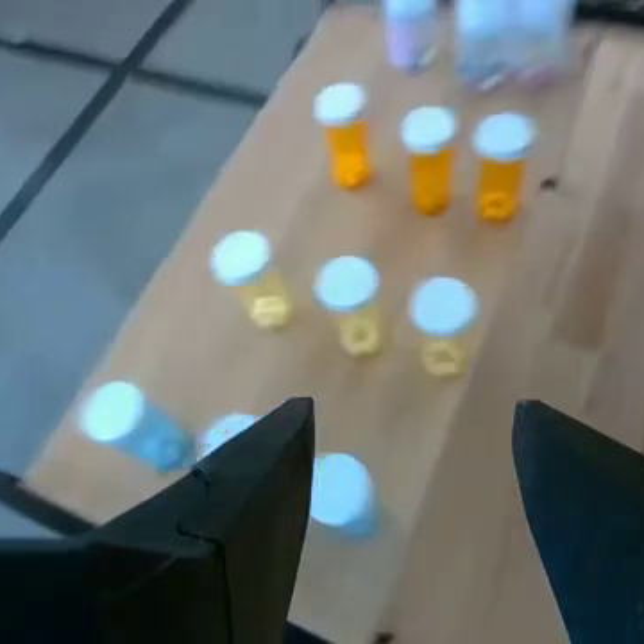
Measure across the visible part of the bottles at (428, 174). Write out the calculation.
Physical span ≈ 6.0 cm
Endpoints: (428, 108), (428, 213)
Span in the image = 213 - 108 = 105 px
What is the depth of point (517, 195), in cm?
32.9
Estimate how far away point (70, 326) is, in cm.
151.9
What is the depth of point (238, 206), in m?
0.361
